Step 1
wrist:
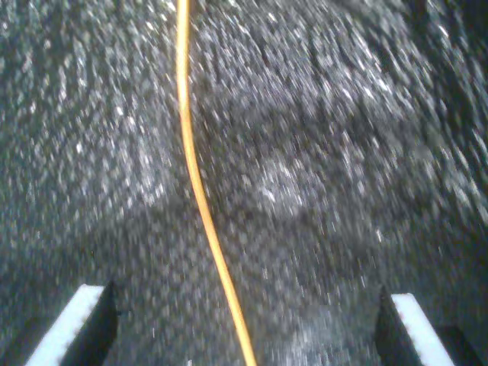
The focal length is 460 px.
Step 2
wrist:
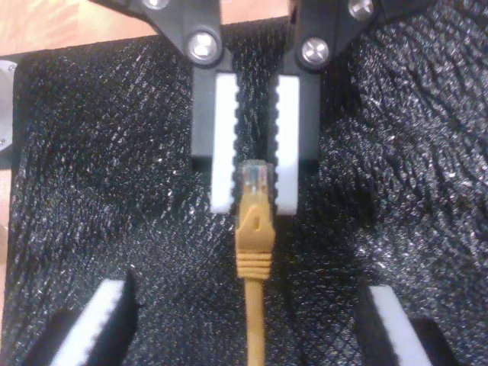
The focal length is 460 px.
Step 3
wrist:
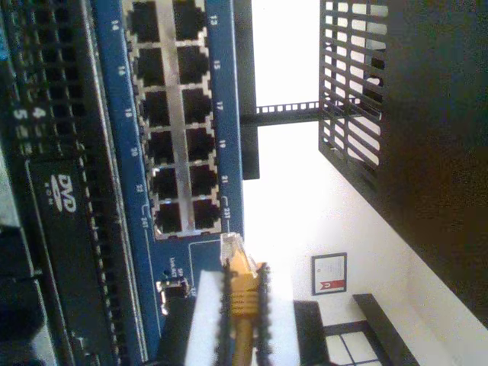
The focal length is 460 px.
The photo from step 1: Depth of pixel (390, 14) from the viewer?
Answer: 30.5cm
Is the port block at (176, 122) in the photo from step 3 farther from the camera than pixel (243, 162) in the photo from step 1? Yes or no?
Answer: No
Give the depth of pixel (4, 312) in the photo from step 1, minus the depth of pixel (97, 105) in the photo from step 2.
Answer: -15.4cm
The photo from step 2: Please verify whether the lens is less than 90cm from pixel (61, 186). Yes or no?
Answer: Yes
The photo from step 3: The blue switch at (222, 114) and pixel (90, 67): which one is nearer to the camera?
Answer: Pixel (90, 67)
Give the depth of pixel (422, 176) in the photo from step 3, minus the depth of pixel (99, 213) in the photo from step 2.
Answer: -5.6cm
